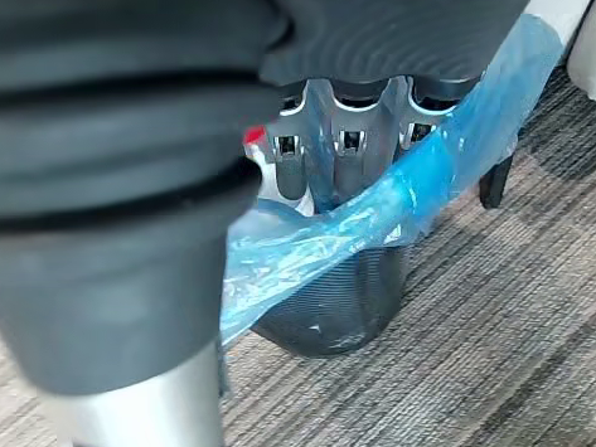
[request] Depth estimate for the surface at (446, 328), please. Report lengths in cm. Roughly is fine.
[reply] 35 centimetres
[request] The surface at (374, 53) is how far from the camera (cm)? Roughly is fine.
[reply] 6 centimetres
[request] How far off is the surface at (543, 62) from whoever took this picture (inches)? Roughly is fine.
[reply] 5 inches
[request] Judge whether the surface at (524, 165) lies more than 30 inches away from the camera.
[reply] nope
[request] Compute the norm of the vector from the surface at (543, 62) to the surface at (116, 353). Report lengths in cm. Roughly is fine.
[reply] 16 centimetres
